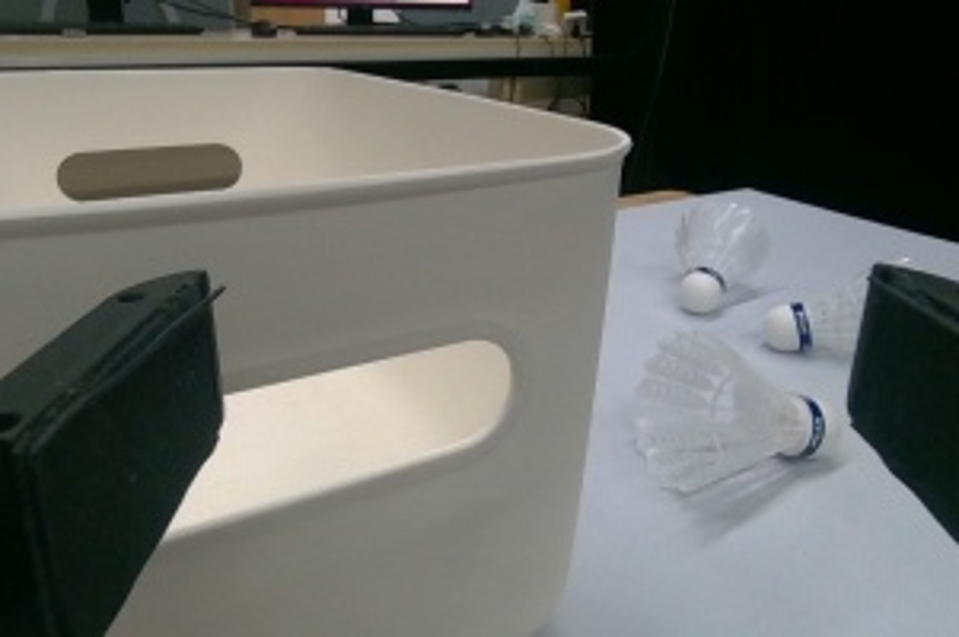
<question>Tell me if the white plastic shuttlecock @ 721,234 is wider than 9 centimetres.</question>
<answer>No</answer>
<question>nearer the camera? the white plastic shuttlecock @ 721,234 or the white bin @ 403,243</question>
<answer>The white bin</answer>
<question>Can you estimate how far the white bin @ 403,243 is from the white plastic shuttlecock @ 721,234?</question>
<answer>14.8 inches</answer>
